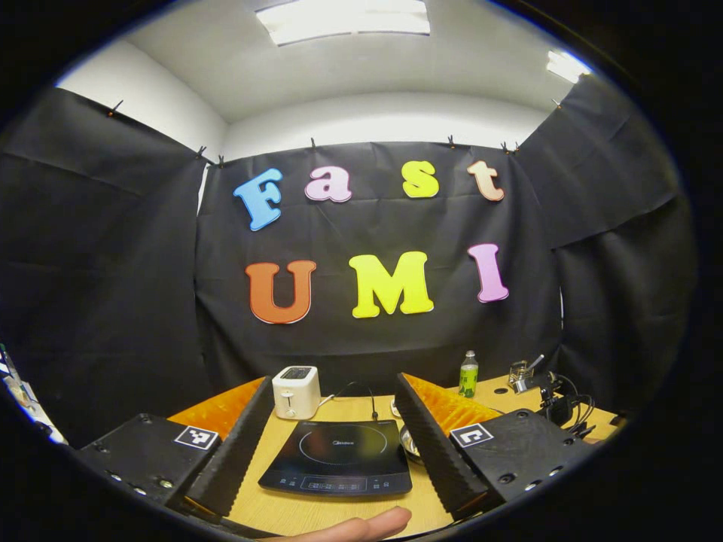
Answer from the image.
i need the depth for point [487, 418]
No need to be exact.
Approx. 8 cm.

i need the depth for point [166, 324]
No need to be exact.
Approx. 68 cm.

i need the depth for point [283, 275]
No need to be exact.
Approx. 100 cm.

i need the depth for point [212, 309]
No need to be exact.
Approx. 90 cm.

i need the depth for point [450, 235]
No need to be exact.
Approx. 105 cm.

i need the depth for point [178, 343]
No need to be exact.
Approx. 71 cm.

